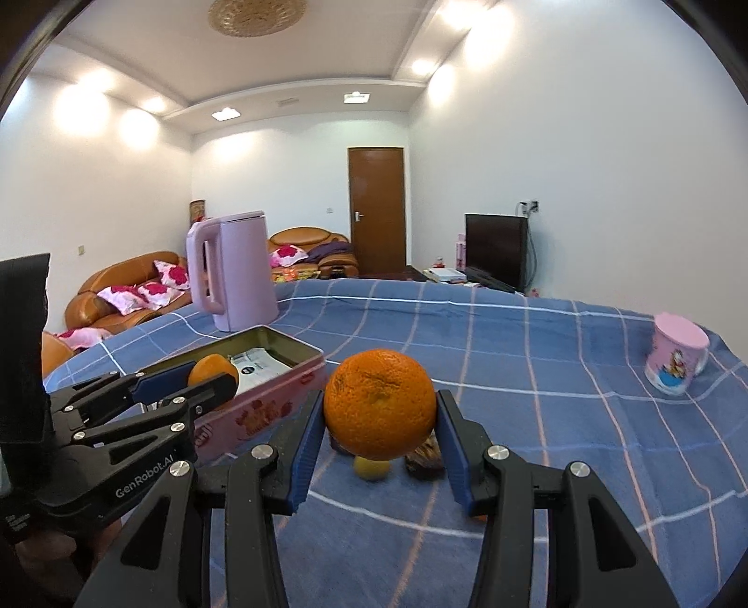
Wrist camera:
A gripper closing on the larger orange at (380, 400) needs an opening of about 43 millimetres.
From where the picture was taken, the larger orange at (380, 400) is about 99 millimetres away.
